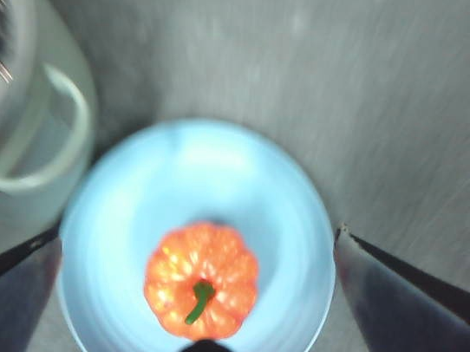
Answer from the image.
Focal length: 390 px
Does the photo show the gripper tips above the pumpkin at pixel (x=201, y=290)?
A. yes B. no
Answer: A.
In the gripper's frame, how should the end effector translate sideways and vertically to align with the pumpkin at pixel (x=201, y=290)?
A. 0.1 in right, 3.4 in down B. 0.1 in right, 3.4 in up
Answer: A.
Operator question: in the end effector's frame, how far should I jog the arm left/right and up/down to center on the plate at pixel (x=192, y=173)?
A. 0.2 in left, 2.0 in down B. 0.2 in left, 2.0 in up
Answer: A.
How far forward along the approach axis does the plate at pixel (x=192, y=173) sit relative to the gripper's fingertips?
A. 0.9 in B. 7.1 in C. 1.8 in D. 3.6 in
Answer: B.
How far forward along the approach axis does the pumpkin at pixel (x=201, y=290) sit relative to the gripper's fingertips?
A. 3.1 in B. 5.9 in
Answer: A.
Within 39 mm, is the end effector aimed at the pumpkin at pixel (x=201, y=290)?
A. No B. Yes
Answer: A.
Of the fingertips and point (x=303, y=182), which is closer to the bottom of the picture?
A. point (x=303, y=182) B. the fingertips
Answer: B.
